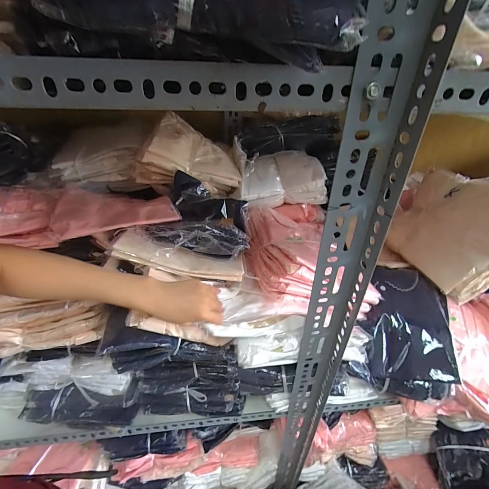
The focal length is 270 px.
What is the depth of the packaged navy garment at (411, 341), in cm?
57.8
